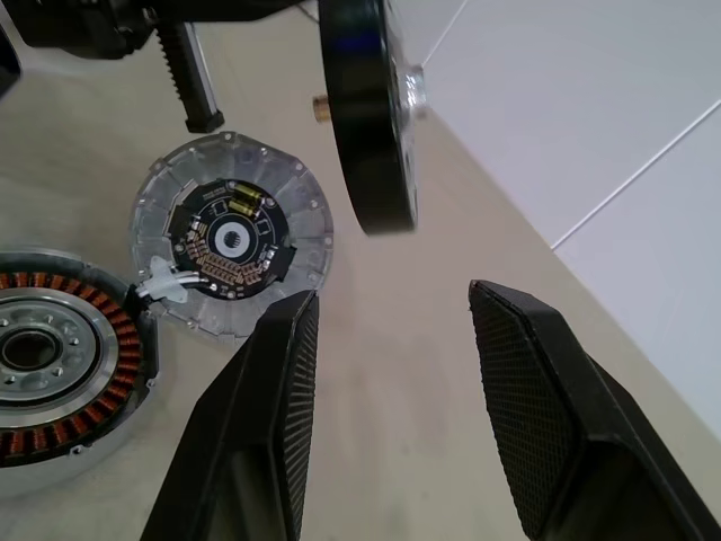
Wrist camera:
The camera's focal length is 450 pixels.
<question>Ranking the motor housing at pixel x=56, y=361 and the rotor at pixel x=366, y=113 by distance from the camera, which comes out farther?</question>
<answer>The motor housing</answer>
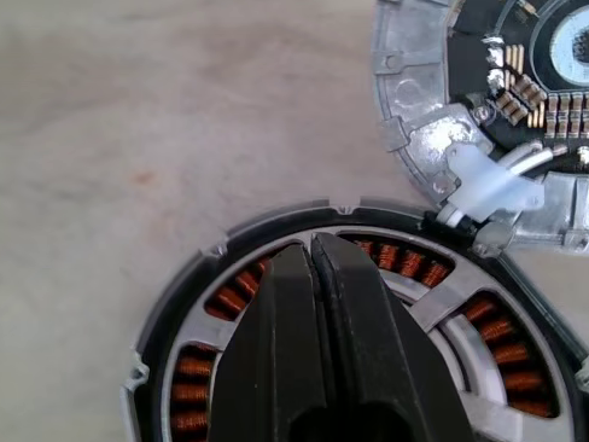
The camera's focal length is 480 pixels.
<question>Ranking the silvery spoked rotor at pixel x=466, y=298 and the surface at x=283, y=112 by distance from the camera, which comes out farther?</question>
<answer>The surface at x=283, y=112</answer>
